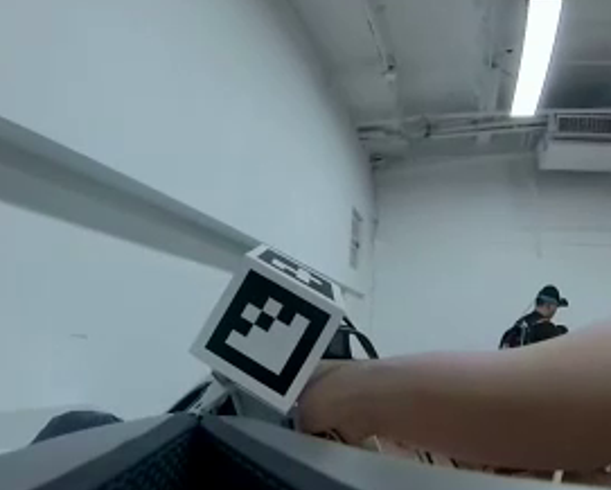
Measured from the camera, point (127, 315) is 1.03 metres away.
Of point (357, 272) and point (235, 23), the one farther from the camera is point (357, 272).
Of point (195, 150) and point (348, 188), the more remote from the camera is point (348, 188).
